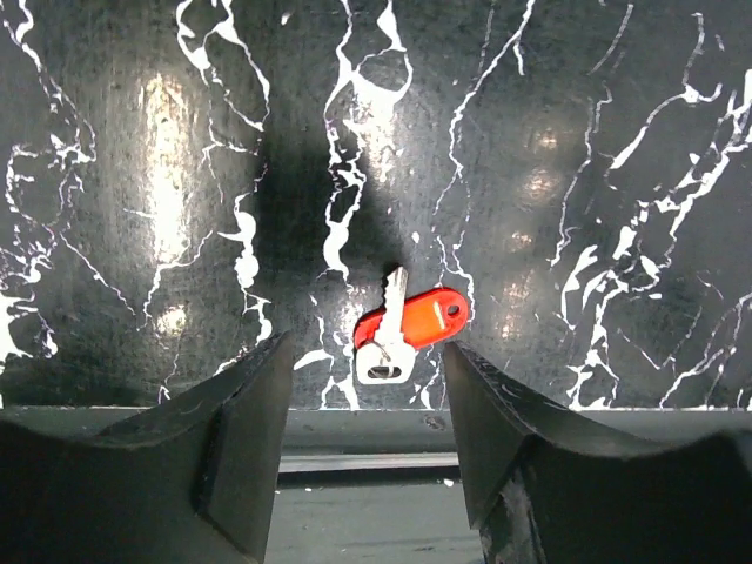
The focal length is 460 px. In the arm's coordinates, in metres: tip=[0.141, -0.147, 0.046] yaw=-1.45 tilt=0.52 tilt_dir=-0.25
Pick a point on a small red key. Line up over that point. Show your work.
Small red key: at (435, 316)
Spot straight below the gripper: (354, 300)
Error right in the picture ≈ 0.032 m
Error up in the picture ≈ -0.008 m
Picture right, in the arm's axes = (cos(yaw), sin(yaw)) = (cos(-1.45), sin(-1.45)) = (0.121, -0.993)
Picture up, in the arm's axes = (-sin(yaw), cos(yaw)) = (0.993, 0.121)
Move = error right × picture right + error up × picture up = 0.032 × (0.121, -0.993) + (-0.008) × (0.993, 0.121) = (-0.004, -0.033) m
Target = tip + move = (0.141, -0.147) + (-0.004, -0.033) = (0.137, -0.180) m
Length of the move = √((-0.004)² + (-0.033)²) = 0.033 m
Lined up already (within 0.02 m)? 0.033 ≥ 0.02, so no
